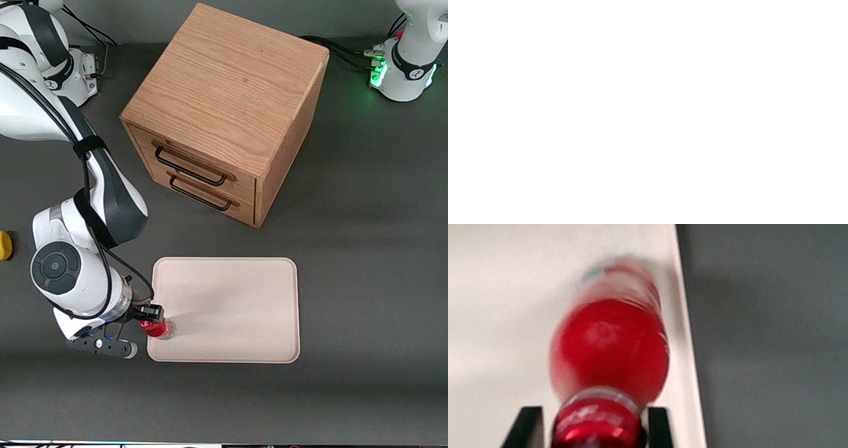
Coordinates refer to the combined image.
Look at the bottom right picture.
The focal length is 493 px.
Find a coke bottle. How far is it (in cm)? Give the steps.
Location: (610, 348)
Endpoints: (551, 383), (664, 383)
Span in pixels = 664 − 551 = 113 px
Real span ≈ 4.4 cm
Depth = focal length × real span ÷ span in pixels = 493 × 4.4 ÷ 113 = 19.2 cm
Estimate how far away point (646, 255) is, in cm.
31.5
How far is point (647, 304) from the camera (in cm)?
22.7
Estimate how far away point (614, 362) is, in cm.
17.9
